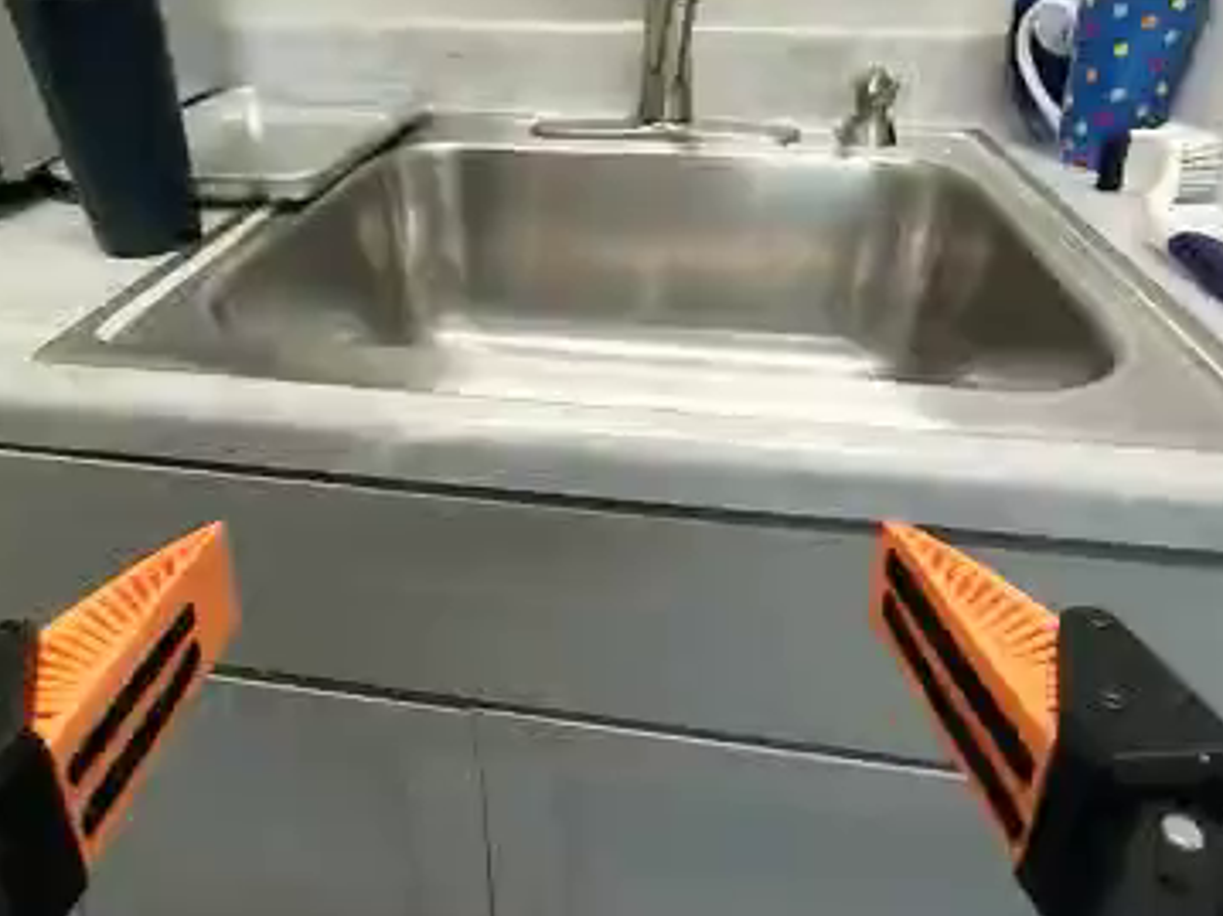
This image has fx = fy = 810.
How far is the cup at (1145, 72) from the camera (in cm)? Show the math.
Real size ≈ 8.3 cm
Endpoints: (1074, 60), (1184, 80)
Size in the image = √((1184 - 1074)² + (80 - 60)²) = 112 px
Depth = focal length × real size / size in the image = 810 × 8.3 / 112 = 60.0 cm
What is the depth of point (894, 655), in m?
0.399
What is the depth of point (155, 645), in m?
0.146
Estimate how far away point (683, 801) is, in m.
0.484
